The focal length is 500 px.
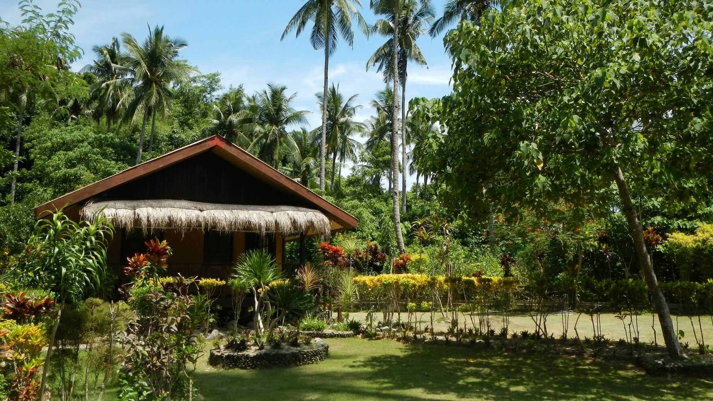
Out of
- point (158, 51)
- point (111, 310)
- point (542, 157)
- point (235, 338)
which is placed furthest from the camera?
point (158, 51)

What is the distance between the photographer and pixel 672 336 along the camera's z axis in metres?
8.28

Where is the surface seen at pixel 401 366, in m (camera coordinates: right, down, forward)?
(0.79, 2.92, 8.82)

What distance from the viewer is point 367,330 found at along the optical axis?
39.5ft

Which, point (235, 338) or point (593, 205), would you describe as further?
point (593, 205)

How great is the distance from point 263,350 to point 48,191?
875 inches

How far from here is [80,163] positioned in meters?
28.3

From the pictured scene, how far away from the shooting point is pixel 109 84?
36.8m

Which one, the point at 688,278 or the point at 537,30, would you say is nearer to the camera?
the point at 537,30

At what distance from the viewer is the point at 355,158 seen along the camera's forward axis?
50531 millimetres

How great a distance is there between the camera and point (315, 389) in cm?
730

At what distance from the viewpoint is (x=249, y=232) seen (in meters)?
13.3

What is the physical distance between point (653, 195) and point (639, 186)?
1489mm

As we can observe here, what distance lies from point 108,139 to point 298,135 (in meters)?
19.5

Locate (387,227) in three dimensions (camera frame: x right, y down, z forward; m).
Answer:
(1.69, 1.46, 27.47)

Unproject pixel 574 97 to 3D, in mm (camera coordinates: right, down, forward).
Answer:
(3134, -1479, 7211)

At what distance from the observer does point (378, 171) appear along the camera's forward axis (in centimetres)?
4528

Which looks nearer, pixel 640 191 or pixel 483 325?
pixel 640 191

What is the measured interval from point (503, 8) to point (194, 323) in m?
6.59

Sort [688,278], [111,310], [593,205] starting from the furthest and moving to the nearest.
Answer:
[688,278] → [593,205] → [111,310]

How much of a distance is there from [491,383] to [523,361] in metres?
1.83

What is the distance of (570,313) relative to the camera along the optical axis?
15.6 meters

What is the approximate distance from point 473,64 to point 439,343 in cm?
621
